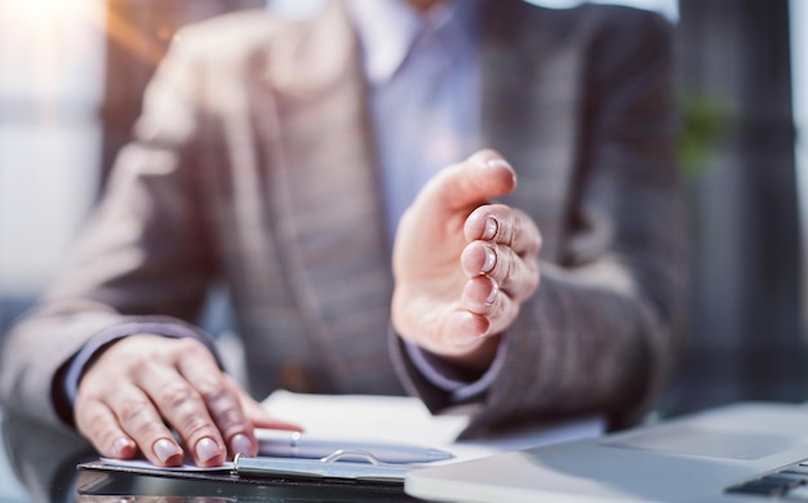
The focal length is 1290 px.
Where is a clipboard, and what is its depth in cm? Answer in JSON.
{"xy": [275, 468], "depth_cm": 64.5}
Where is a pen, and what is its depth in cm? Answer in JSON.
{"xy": [333, 445], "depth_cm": 71.3}
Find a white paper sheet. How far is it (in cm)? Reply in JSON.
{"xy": [412, 422], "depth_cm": 90.8}
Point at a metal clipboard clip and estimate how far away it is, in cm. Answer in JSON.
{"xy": [324, 467], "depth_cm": 64.3}
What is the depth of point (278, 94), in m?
1.345
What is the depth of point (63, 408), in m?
0.845
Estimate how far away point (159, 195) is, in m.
1.297
